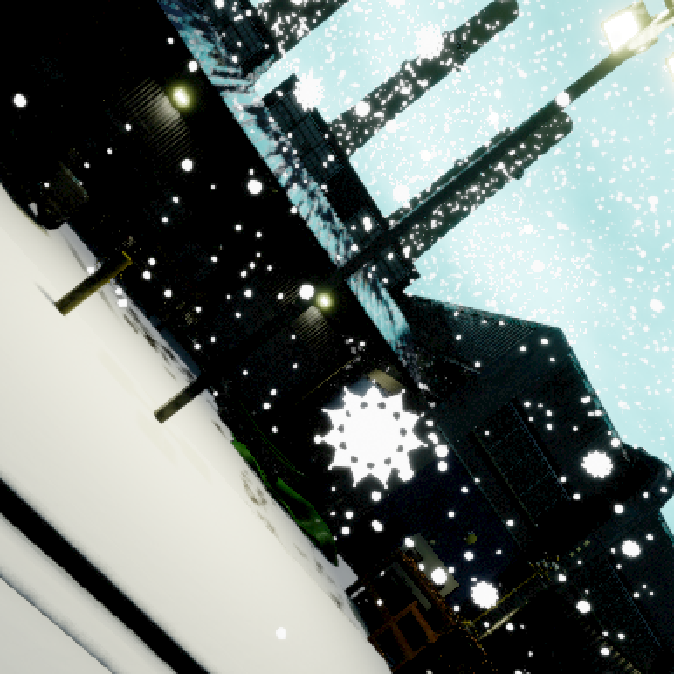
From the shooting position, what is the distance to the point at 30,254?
8796 millimetres

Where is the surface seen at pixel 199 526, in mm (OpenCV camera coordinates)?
(-1588, 2189, 6088)

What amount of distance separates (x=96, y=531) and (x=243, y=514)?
5.13 metres

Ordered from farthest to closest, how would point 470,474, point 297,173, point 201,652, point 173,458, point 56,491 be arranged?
point 297,173 > point 470,474 > point 173,458 > point 201,652 > point 56,491

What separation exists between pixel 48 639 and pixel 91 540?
28.8 inches

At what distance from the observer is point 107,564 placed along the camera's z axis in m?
3.51

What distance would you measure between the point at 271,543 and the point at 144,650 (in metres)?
5.50

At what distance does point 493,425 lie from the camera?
19.4 meters

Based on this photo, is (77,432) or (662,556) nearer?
(77,432)

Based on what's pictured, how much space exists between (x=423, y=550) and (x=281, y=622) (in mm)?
14241

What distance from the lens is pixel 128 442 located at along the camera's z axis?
594 cm

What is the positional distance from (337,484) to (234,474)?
792 centimetres

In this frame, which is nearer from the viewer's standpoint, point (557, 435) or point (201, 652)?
point (201, 652)

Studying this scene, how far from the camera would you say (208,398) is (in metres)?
16.1

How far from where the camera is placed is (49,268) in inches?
368

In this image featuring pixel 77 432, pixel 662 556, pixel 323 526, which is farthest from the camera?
pixel 662 556

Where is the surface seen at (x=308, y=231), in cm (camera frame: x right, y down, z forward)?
(-99, -313, 1747)

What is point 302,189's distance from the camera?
2005 cm

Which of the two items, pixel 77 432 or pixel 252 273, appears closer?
pixel 77 432

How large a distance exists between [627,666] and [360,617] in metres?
9.77

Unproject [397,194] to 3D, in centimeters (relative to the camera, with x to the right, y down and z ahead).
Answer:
(47, -117, 493)

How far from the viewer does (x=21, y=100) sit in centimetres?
753

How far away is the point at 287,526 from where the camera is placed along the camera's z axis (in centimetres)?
1265
